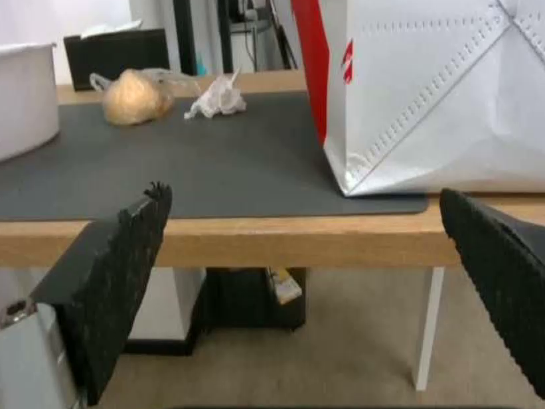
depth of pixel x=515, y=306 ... 8 cm
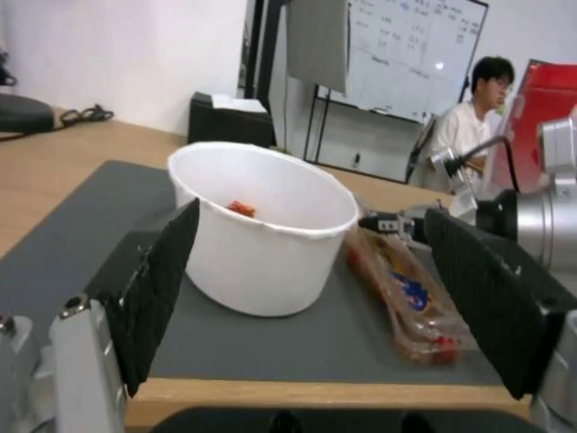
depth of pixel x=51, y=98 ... 73 cm
